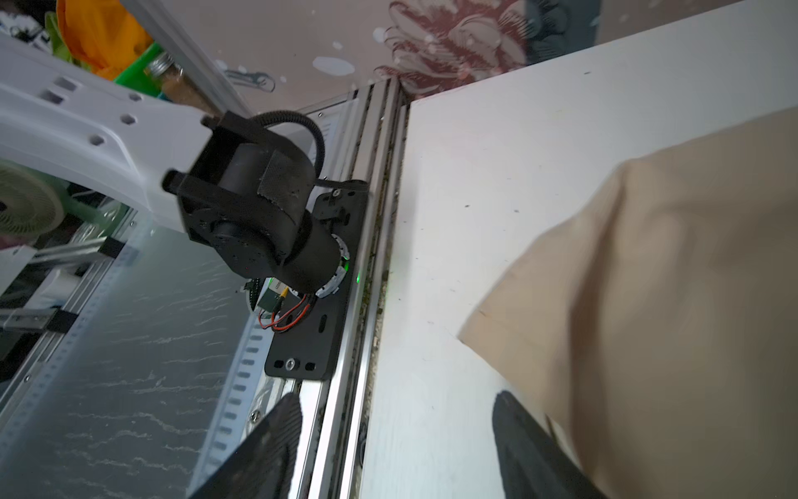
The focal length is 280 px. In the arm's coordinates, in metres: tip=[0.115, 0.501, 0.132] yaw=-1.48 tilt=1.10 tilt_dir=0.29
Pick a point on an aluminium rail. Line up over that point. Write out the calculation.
Aluminium rail: pixel (367, 259)
Going straight down, the gripper lands at: (460, 425)
Error right in the picture ≈ -0.080 m
Error up in the picture ≈ 0.141 m
Picture right, in the arm's axes = (cos(yaw), sin(yaw)) = (cos(-1.48), sin(-1.48)) = (0.091, -0.996)
Picture up, in the arm's axes = (-sin(yaw), cos(yaw)) = (0.996, 0.091)
Move = error right × picture right + error up × picture up = -0.080 × (0.091, -0.996) + 0.141 × (0.996, 0.091) = (0.133, 0.093) m
Goal = tip + move = (0.115, 0.501) + (0.133, 0.093) = (0.248, 0.594) m
Distance to move = √(0.133² + 0.093²) = 0.162 m
Lined up before the move (within 0.02 m)? 0.162 ≥ 0.02, so no
